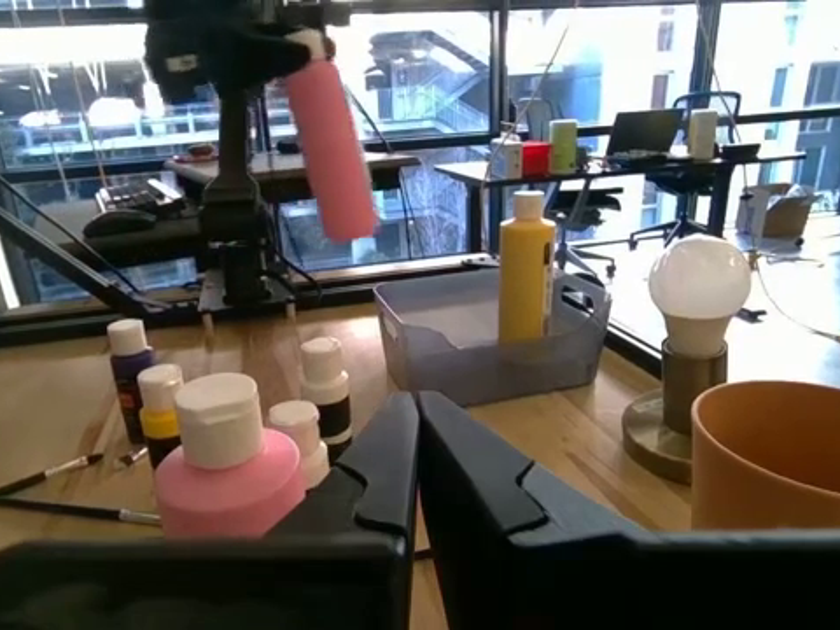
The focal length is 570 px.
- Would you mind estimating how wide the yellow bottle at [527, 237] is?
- That'd be about 4.3 cm.
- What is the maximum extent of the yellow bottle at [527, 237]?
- 13.1 cm.
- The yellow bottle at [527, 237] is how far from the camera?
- 48.0 cm from the camera.
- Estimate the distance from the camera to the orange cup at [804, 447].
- Maybe 24.8 cm.
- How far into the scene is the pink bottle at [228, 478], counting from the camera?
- 18.1 cm.
